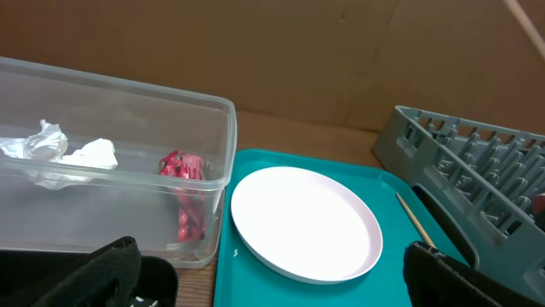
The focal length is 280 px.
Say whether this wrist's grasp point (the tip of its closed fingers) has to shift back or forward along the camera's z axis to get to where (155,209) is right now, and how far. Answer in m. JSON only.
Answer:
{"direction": "forward", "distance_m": 0.133}

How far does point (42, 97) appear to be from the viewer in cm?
33.2

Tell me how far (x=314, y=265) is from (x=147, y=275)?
0.538 ft

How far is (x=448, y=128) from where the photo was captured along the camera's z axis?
1.913 feet

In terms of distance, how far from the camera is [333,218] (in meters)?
0.361

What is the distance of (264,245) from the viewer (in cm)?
29.9

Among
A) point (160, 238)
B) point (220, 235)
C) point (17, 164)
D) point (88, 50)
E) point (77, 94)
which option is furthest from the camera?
point (88, 50)

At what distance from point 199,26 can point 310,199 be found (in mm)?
380

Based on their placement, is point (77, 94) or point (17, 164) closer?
point (17, 164)

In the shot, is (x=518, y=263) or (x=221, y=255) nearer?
(x=221, y=255)

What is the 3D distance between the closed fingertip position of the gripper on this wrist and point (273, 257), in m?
0.207

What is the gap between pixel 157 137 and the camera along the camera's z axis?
0.380m

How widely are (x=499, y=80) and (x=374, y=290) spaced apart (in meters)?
0.646

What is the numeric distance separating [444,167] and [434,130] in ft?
0.600

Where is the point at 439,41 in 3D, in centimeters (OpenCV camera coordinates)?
(35.4, -24.0, 58.3)

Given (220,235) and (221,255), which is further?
(220,235)

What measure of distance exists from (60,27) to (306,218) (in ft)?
1.788

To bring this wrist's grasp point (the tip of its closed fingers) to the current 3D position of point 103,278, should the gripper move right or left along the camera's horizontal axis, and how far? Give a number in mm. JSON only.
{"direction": "left", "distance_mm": 46}

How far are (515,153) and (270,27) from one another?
57.0 cm

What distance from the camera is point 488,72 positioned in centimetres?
63.6

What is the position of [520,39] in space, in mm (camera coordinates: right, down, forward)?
(543, -252, 602)

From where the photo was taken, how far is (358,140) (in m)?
0.621

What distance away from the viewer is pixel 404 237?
0.370 m

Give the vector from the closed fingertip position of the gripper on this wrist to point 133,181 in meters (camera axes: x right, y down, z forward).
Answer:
(-0.101, -0.014, 0.106)

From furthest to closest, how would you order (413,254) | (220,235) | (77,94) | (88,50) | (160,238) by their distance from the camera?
1. (88,50)
2. (77,94)
3. (220,235)
4. (160,238)
5. (413,254)

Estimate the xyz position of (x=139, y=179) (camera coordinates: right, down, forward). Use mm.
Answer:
(-99, 18, 203)

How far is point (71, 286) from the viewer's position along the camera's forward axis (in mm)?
64
